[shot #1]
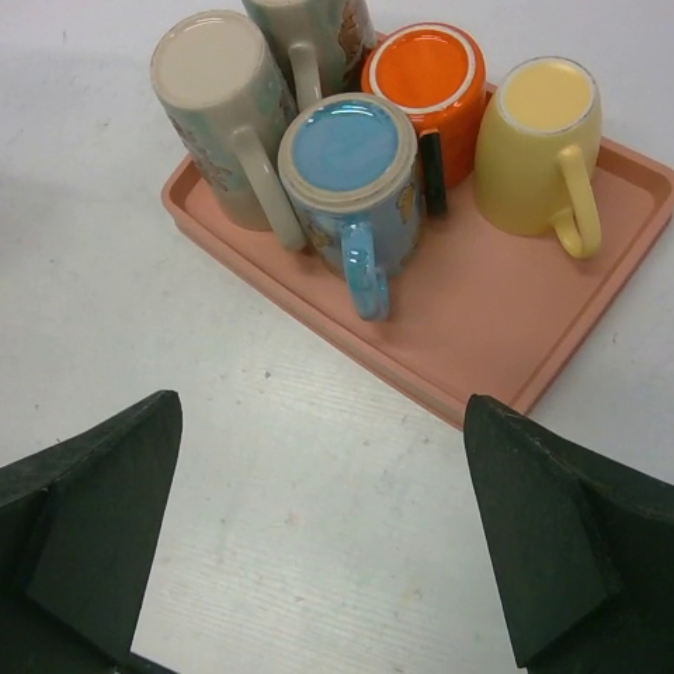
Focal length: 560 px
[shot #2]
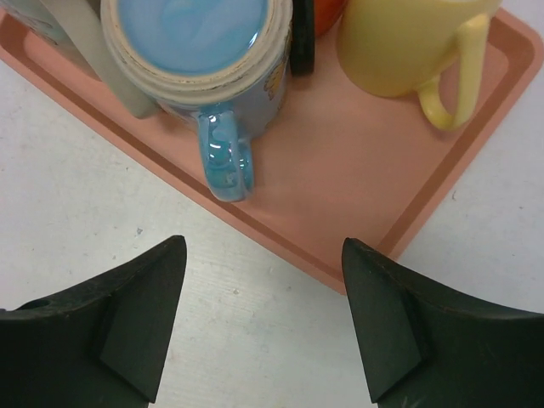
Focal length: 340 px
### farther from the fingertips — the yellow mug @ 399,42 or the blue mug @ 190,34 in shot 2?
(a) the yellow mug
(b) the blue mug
(a) the yellow mug

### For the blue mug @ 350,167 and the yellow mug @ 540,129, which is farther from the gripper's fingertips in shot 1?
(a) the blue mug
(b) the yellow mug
(b) the yellow mug

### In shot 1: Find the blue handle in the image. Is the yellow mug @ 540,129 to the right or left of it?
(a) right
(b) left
(a) right

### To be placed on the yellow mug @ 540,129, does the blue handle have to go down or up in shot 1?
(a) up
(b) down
(a) up

